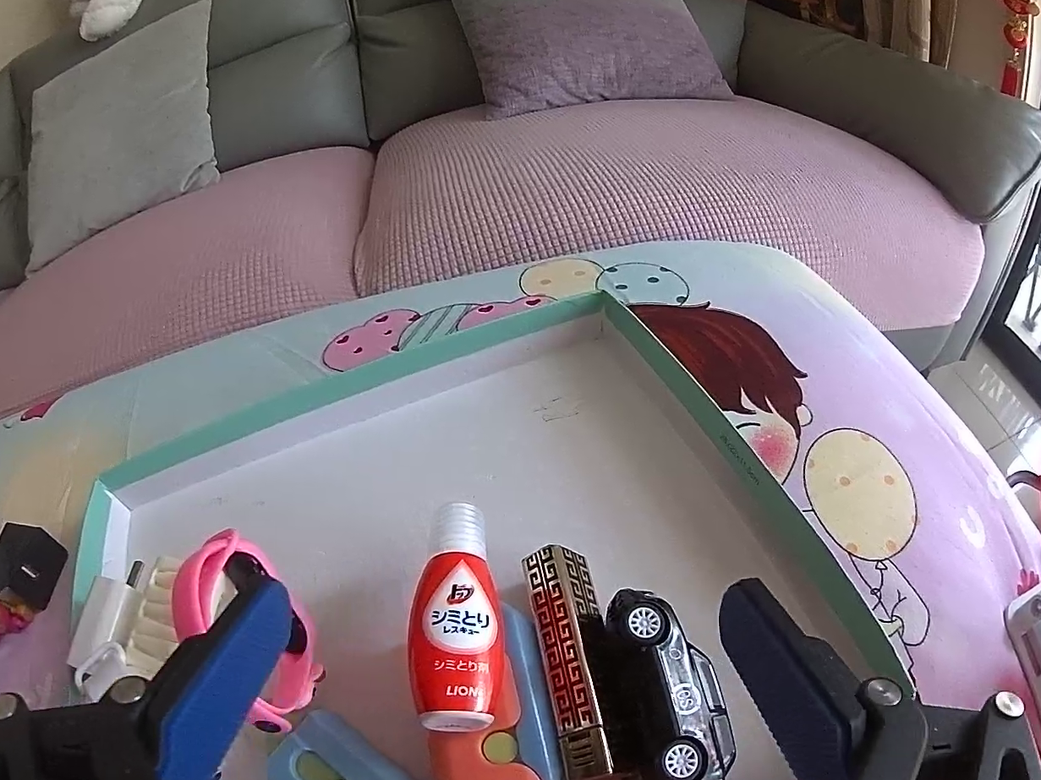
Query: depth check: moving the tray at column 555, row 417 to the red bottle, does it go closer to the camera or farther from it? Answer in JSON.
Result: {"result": "closer"}
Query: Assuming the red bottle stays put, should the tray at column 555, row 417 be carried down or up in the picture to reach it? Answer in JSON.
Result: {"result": "down"}
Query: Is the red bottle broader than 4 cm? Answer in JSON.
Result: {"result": false}
